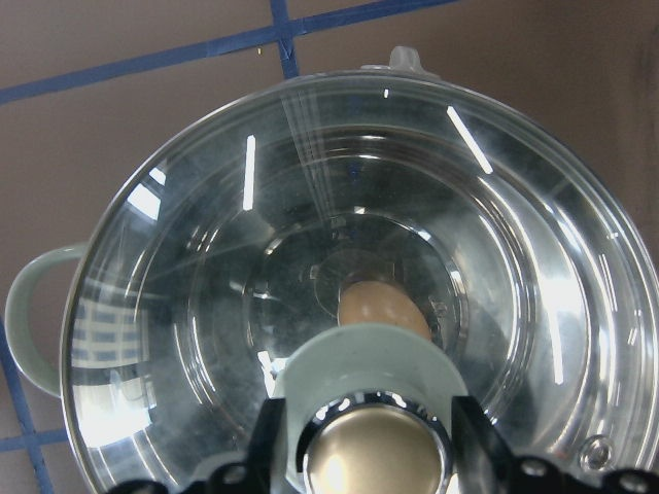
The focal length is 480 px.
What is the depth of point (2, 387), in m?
0.338
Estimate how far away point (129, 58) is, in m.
0.307
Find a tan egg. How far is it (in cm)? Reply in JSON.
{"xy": [367, 301], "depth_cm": 27.0}
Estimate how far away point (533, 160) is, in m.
0.187
